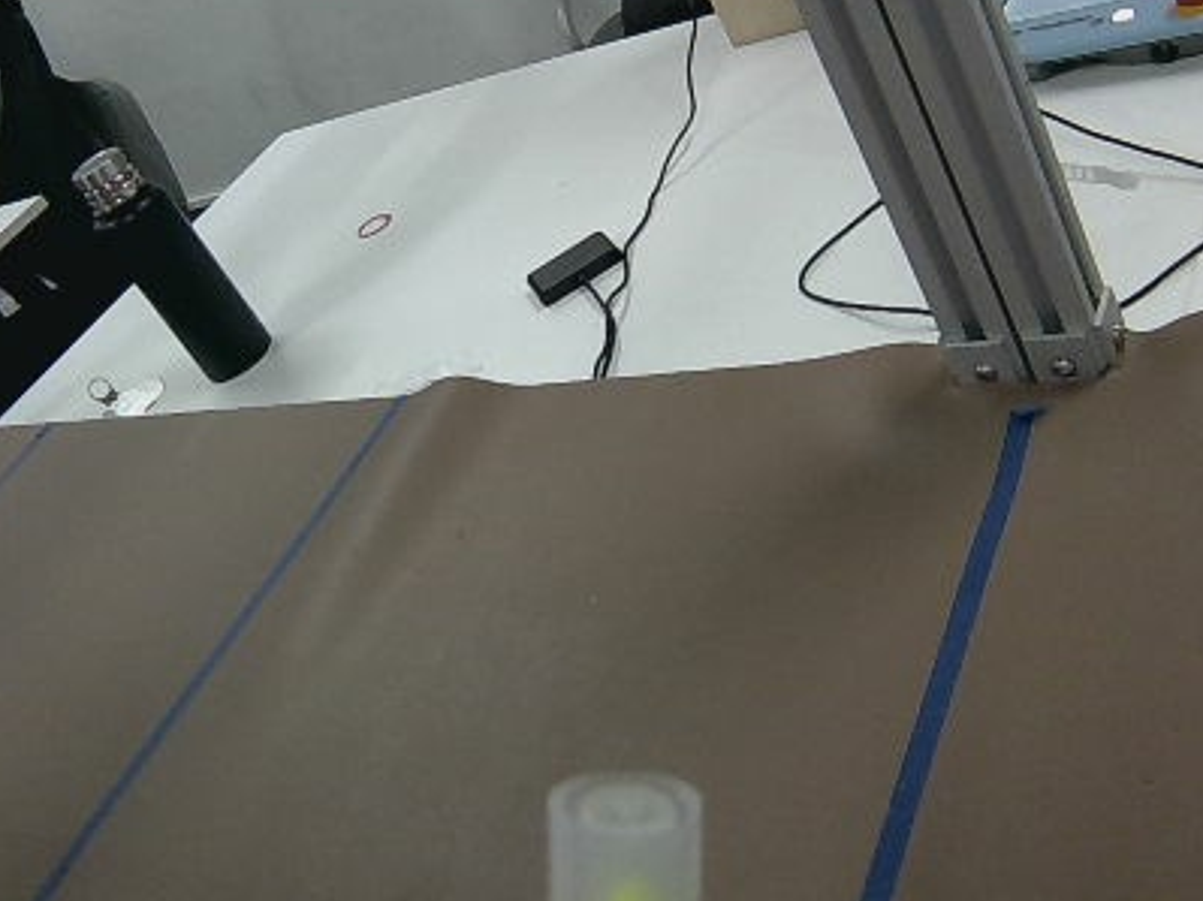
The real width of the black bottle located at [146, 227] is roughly 0.2 ft.
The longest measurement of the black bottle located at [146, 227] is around 0.8 ft.
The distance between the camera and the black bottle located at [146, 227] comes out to 4.0 ft.
